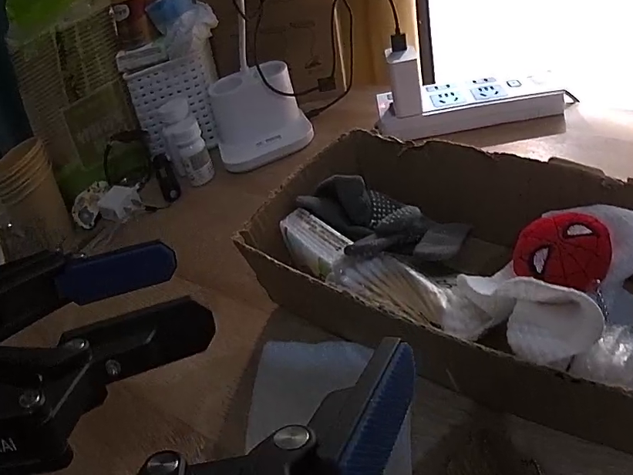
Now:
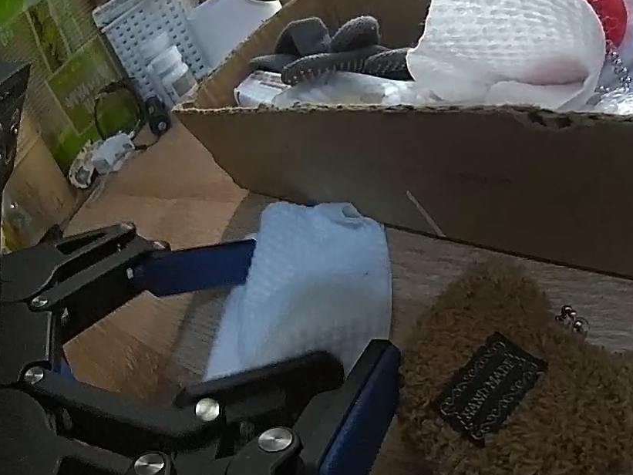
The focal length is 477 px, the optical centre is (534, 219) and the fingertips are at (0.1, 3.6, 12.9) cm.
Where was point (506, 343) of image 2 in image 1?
out of view
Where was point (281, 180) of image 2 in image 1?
[319, 315]
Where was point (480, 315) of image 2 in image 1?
[486, 466]
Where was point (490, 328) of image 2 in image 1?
[493, 474]
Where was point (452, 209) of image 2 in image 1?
[476, 384]
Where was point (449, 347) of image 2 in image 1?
out of view
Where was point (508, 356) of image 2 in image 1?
out of view
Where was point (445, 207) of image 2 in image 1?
[468, 381]
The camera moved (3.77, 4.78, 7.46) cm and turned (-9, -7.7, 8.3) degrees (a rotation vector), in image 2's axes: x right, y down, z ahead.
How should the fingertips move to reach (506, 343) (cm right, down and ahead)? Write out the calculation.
Same point in image 1: out of view, so can't triangulate
Estimated depth ≈ 11.0 cm
Right of the camera = (x − centre x) × depth ÷ focal length = (506 − 534) × 11.0 ÷ 477 = -0.6 cm
Down from the camera = (y − centre y) × depth ÷ focal length = (343 − 219) × 11.0 ÷ 477 = 2.9 cm
Offset = (right, down, depth) − fingertips = (-0.6, 2.9, 11.0) − (0.1, 3.6, 12.9) = (-0.7, -0.7, -1.9) cm
Between the fingers? maybe
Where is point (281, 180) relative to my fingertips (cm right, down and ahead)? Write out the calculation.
Same point in image 1: (319, 315)
Lens distortion: too large to triangulate
Estimated depth ≈ 19.2 cm
Right of the camera ≈ -11.4 cm
Down from the camera ≈ -1.7 cm
Offset = (right, down, depth) − fingertips = (-11.4, -1.7, 19.2) − (0.1, 3.6, 12.9) = (-11.5, -5.3, 6.3) cm
Between the fingers? no
